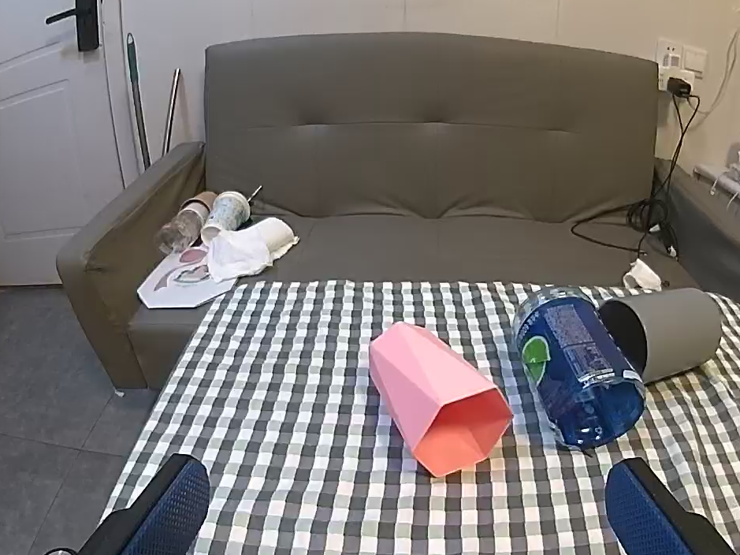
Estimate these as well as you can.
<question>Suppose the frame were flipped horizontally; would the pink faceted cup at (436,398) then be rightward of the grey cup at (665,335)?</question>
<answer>yes</answer>
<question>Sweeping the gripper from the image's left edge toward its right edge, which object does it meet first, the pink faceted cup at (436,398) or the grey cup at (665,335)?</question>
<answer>the pink faceted cup</answer>
